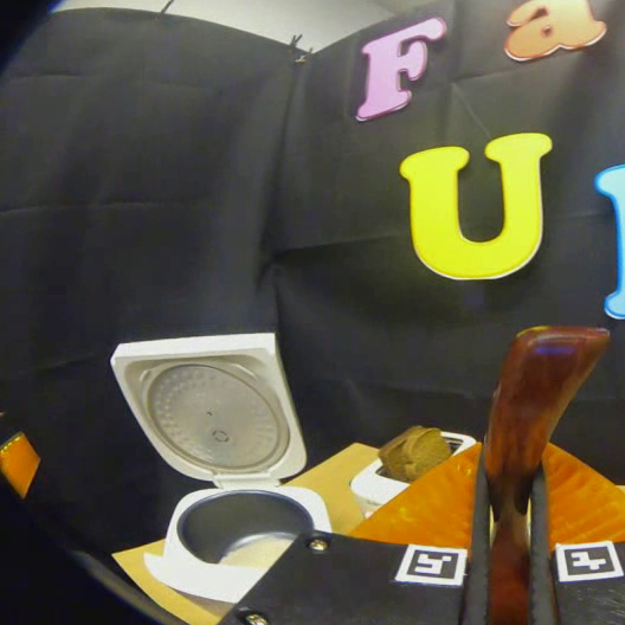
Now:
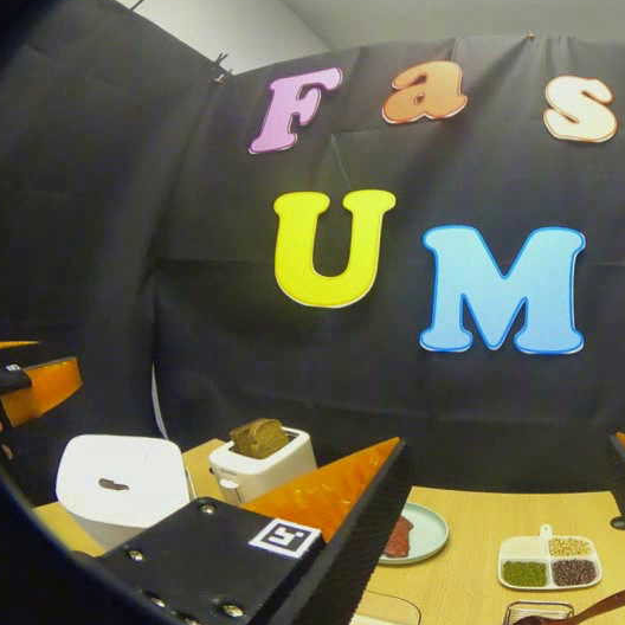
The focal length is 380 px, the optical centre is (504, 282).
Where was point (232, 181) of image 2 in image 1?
[345, 154]
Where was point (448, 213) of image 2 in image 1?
[615, 153]
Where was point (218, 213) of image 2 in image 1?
[334, 189]
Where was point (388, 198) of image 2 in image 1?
[542, 140]
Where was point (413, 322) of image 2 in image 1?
[592, 287]
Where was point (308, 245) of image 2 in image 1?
[451, 208]
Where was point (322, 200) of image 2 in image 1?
[459, 154]
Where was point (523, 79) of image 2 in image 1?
out of view
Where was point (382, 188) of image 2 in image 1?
[532, 131]
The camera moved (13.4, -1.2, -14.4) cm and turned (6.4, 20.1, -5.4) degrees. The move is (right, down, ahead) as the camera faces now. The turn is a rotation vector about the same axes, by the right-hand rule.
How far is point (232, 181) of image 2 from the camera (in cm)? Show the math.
Same point in image 1: (345, 154)
Lens distortion: too large to triangulate
Depth by eye ≈ 94.2 cm
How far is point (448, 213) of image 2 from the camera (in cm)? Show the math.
Same point in image 1: (615, 153)
Lens distortion: too large to triangulate
Depth by eye ≈ 90.0 cm
